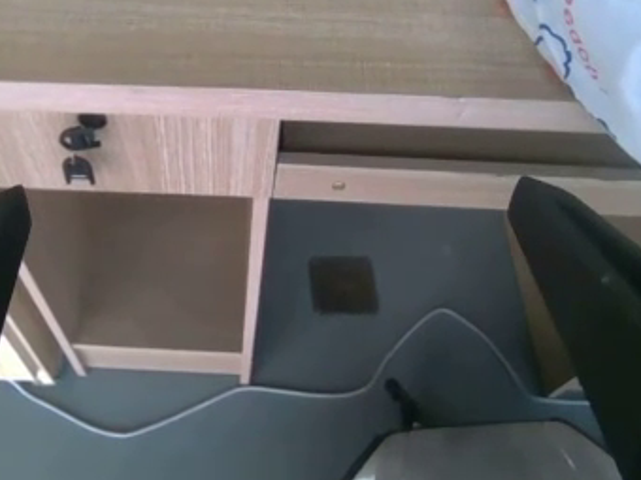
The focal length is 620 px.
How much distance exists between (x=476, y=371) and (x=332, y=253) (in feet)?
1.026

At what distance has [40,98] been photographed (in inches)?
15.98

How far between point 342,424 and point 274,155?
0.627 meters

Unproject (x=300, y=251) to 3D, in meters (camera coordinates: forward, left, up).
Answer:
(1.170, 0.041, -0.024)

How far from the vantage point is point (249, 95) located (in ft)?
1.383

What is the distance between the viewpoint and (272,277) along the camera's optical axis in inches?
44.73

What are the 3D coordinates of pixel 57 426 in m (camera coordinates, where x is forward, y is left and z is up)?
(0.932, 0.415, -0.299)

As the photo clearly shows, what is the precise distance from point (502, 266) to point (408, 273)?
17.7 centimetres

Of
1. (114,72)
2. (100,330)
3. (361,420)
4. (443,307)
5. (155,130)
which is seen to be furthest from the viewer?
(443,307)

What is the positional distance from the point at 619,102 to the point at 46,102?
363 mm

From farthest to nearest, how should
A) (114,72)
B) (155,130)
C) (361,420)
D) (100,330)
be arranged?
(361,420)
(100,330)
(155,130)
(114,72)

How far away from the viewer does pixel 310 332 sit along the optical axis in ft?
3.559

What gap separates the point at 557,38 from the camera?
0.443m

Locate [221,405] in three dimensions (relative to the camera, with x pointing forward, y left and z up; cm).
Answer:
(99.4, 16.1, -27.0)

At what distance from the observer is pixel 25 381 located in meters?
0.963

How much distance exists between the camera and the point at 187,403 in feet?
3.240

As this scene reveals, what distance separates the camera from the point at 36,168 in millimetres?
491

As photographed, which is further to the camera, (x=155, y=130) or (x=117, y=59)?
(x=155, y=130)

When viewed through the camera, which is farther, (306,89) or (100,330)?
(100,330)

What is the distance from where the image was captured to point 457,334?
112.7 cm

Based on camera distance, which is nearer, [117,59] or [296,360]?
[117,59]

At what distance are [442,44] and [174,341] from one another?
0.619 m
